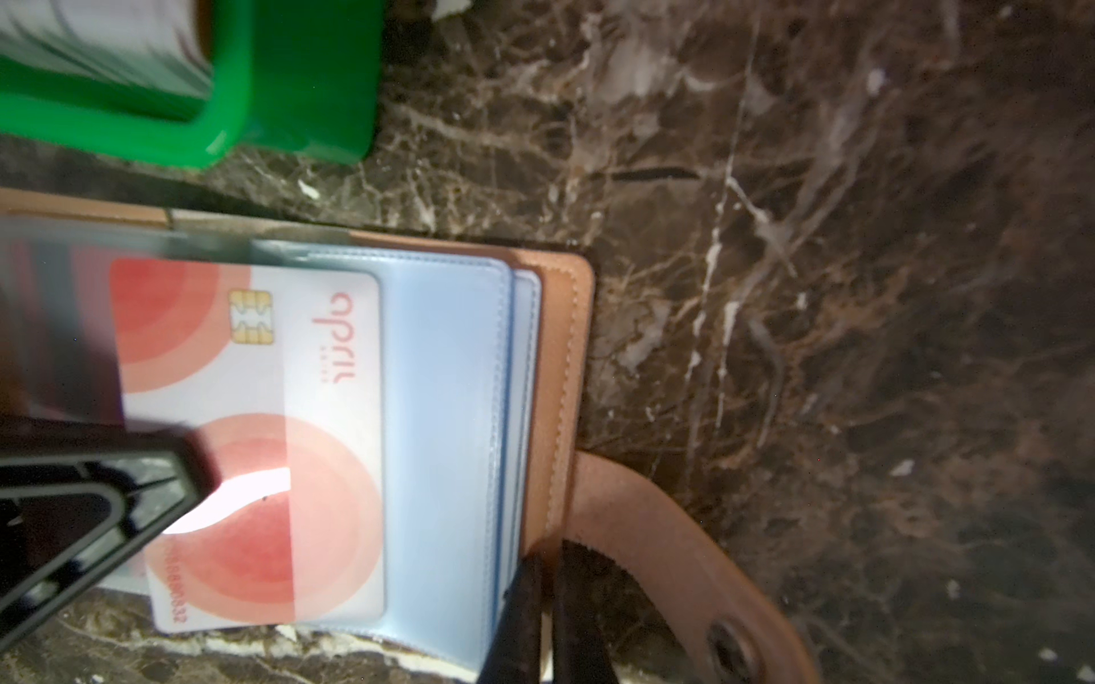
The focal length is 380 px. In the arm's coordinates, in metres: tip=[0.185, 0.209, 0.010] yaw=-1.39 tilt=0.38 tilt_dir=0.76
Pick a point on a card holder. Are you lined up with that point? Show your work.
Card holder: at (560, 354)
Where the gripper would land: (544, 571)
Gap right in the picture: about 0.003 m
Gap up in the picture: about 0.051 m
Picture right, in the arm's axes = (cos(yaw), sin(yaw)) = (cos(-1.39), sin(-1.39)) = (0.180, -0.984)
Picture up, in the arm's axes = (-sin(yaw), cos(yaw)) = (0.984, 0.180)
Move = gap right * picture right + gap up * picture up = 0.003 * (0.180, -0.984) + 0.051 * (0.984, 0.180) = (0.051, 0.006) m
New position = tip + move = (0.185, 0.209) + (0.051, 0.006) = (0.236, 0.215) m
Length of the move = sqrt(0.051^2 + 0.006^2) = 0.051 m
Lined up (within 0.02 m)? 0.051 >= 0.02, so no
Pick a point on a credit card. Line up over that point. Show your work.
Credit card: at (255, 366)
Where the gripper would land: (544, 571)
Gap right in the picture: about -0.059 m
Gap up in the picture: about 0.049 m
Picture right, in the arm's axes = (cos(yaw), sin(yaw)) = (cos(-1.39), sin(-1.39)) = (0.180, -0.984)
Picture up, in the arm's axes = (-sin(yaw), cos(yaw)) = (0.984, 0.180)
Move = gap right * picture right + gap up * picture up = -0.059 * (0.180, -0.984) + 0.049 * (0.984, 0.180) = (0.038, 0.067) m
New position = tip + move = (0.185, 0.209) + (0.038, 0.067) = (0.223, 0.276) m
Length of the move = sqrt(0.038^2 + 0.067^2) = 0.077 m
Lined up already (within 0.02 m)? 0.077 >= 0.02, so no
